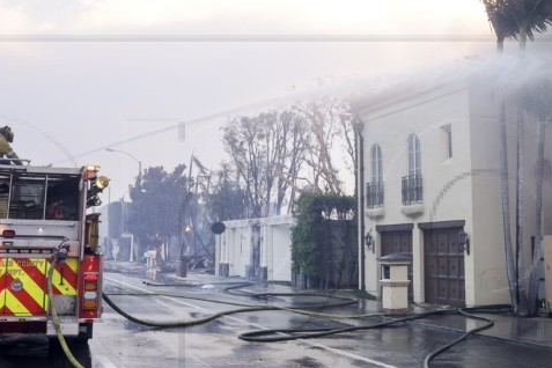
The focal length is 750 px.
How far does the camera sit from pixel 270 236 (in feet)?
119

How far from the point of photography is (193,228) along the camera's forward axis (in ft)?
164

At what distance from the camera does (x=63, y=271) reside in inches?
381

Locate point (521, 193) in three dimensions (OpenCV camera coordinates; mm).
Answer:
(5986, 242, 18731)

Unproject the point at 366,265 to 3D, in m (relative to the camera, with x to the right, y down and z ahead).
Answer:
(3.08, 2.80, 25.97)

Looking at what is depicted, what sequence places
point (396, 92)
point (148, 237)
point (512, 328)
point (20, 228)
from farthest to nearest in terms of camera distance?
point (148, 237) → point (396, 92) → point (512, 328) → point (20, 228)

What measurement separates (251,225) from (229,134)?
33.4 ft

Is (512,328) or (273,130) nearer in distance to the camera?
(512,328)

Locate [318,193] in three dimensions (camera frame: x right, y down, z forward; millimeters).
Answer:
(1640, 382, 29094)

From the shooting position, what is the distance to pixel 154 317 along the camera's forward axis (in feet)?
52.1

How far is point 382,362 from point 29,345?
5.22 meters

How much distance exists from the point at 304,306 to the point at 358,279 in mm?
8010

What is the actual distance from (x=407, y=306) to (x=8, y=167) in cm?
1299

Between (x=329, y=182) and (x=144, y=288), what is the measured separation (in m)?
18.6

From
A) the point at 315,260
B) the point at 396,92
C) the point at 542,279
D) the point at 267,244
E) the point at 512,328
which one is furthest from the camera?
the point at 267,244

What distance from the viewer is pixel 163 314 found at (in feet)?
55.1

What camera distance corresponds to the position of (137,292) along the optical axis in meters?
24.3

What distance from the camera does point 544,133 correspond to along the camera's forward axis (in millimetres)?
19400

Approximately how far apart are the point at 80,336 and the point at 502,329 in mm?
8980

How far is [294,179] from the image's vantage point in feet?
150

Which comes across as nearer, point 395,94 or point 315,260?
point 395,94

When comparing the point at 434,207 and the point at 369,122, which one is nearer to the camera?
the point at 434,207

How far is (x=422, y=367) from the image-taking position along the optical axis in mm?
10061
